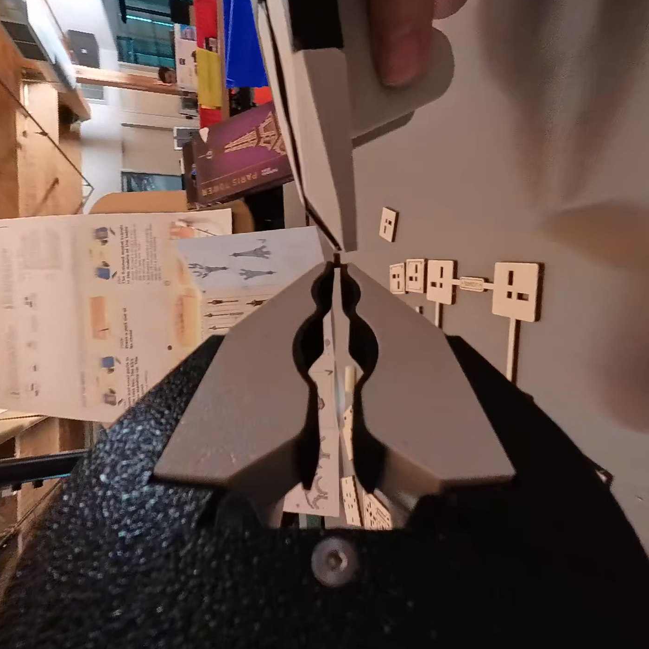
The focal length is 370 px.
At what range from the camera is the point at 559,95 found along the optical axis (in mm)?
139

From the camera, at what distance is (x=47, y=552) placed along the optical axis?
58 mm

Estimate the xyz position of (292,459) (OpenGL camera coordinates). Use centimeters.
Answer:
(-0.6, -2.5, -7.1)

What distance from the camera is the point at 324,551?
0.05m

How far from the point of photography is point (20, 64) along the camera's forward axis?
16.097ft

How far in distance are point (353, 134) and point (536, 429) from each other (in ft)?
0.34

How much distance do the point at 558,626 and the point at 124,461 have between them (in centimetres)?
6.9

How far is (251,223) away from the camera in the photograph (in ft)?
1.56

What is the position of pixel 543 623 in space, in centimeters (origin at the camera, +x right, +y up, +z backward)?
(2.6, -3.5, -4.6)

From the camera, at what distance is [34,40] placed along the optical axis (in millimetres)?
4182

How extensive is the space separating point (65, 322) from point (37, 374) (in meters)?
0.10

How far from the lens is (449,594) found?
0.159 feet

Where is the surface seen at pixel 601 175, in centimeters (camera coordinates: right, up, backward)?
(9.9, 5.3, -12.6)

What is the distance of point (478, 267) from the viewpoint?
19.2 centimetres

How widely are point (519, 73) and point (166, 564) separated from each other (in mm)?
208

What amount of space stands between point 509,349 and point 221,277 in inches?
13.82

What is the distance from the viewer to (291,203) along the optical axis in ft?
2.05
